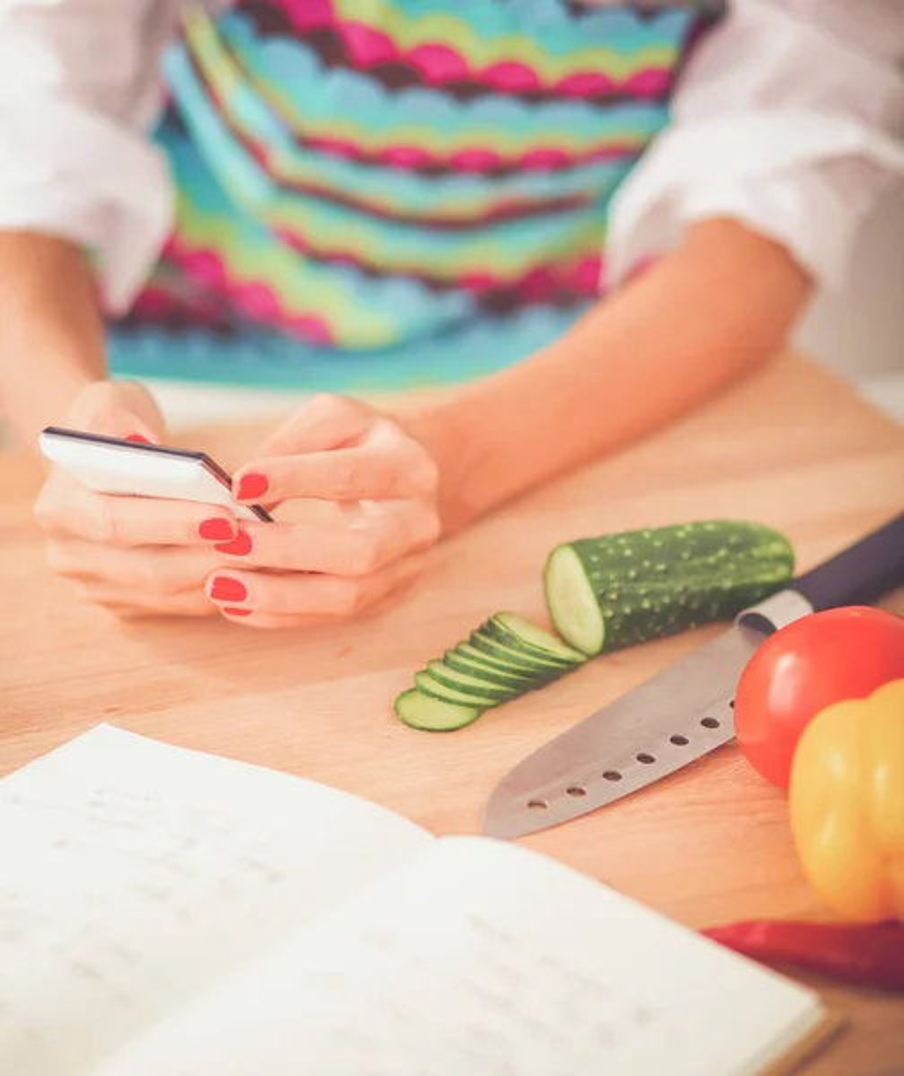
How far back from the lens is the sliced cucumber at (485, 673)? 0.807 metres
Depth-wise, which is further back, pixel (662, 330) or the white smartphone at (144, 470)? pixel (662, 330)
What's the depth of the cucumber at (660, 580) in this frame? 0.837 metres
distance from the sliced cucumber at (485, 673) to the white smartphone at (144, 470)? 0.153 metres
How far does pixel (106, 623) lie from the point of view of this shot? 0.870 metres
Given pixel (799, 122) and pixel (169, 840), return the one closer to the camera. pixel (169, 840)
If I drew a straight line from pixel (799, 122) to the cucumber at (660, 580), how long would it be? 0.369 metres
